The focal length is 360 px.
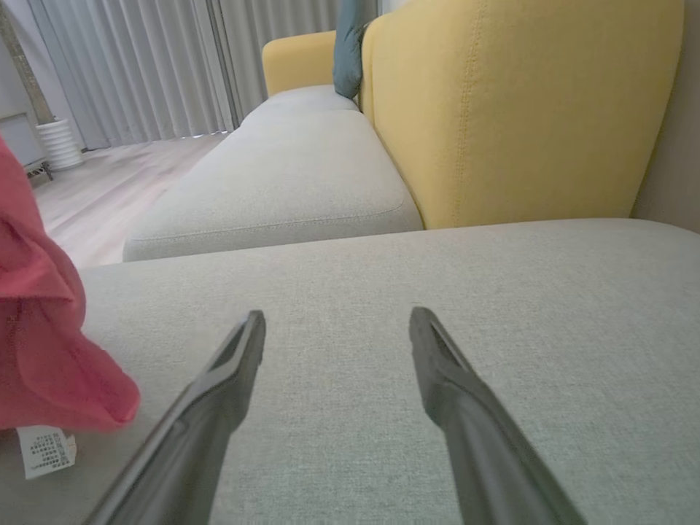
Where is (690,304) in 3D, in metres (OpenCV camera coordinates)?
(0.276, 0.034, 0.292)

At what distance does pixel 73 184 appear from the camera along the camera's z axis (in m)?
2.46

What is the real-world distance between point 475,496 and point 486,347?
215mm

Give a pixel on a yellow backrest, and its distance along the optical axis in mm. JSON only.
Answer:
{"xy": [507, 109], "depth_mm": 497}

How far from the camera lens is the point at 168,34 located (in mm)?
3231

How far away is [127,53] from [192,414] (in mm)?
4253

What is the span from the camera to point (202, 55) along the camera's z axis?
3320 millimetres

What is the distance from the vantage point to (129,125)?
11.671 feet

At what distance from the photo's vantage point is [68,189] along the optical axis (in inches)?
91.59

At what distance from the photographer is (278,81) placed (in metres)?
2.67

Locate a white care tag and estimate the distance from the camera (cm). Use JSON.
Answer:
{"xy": [46, 450], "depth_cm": 19.8}

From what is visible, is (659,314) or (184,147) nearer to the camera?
(659,314)

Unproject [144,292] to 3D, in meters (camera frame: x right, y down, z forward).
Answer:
(-0.223, 0.032, 0.375)

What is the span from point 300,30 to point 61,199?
8.004 ft

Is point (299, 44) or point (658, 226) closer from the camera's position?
point (658, 226)

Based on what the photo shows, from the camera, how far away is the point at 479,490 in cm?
6.1

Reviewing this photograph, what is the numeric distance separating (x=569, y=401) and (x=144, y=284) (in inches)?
16.35

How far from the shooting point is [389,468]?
0.19m

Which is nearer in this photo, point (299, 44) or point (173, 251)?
point (173, 251)
